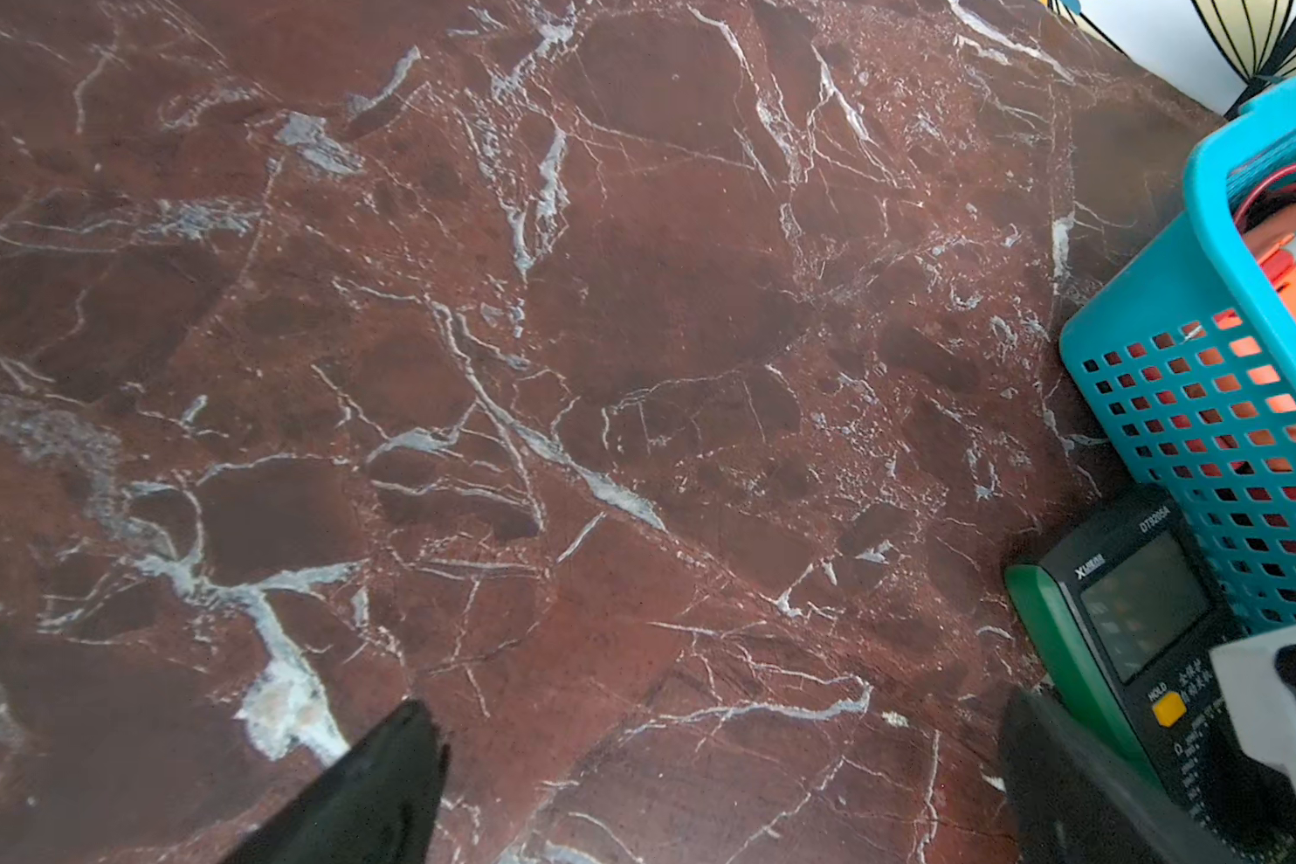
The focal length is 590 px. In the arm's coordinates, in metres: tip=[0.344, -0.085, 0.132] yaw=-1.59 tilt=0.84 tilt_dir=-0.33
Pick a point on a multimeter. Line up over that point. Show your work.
Multimeter: pixel (1122, 608)
Spot straight below the gripper: (611, 656)
Error right in the picture ≈ 0.198 m
Error up in the picture ≈ 0.015 m
Picture right, in the arm's axes = (cos(yaw), sin(yaw)) = (cos(-1.59), sin(-1.59)) = (-0.019, -1.000)
Picture up, in the arm's axes = (-sin(yaw), cos(yaw)) = (1.000, -0.019)
Move = error right * picture right + error up * picture up = 0.198 * (-0.019, -1.000) + 0.015 * (1.000, -0.019) = (0.011, -0.198) m
Target = tip + move = (0.344, -0.085) + (0.011, -0.198) = (0.355, -0.283) m
Distance to move = sqrt(0.011^2 + (-0.198)^2) = 0.198 m
Lined up to begin with (within 0.02 m)? 0.198 >= 0.02, so no
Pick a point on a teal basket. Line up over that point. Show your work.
Teal basket: pixel (1227, 416)
Spot straight below the gripper: (611, 656)
Error right in the picture ≈ 0.215 m
Error up in the picture ≈ 0.079 m
Picture right, in the arm's axes = (cos(yaw), sin(yaw)) = (cos(-1.59), sin(-1.59)) = (-0.019, -1.000)
Picture up, in the arm's axes = (-sin(yaw), cos(yaw)) = (1.000, -0.019)
Move = error right * picture right + error up * picture up = 0.215 * (-0.019, -1.000) + 0.079 * (1.000, -0.019) = (0.075, -0.217) m
Target = tip + move = (0.344, -0.085) + (0.075, -0.217) = (0.419, -0.302) m
Distance to move = sqrt(0.075^2 + (-0.217)^2) = 0.230 m
Lined up to begin with (within 0.02 m)? 0.230 >= 0.02, so no
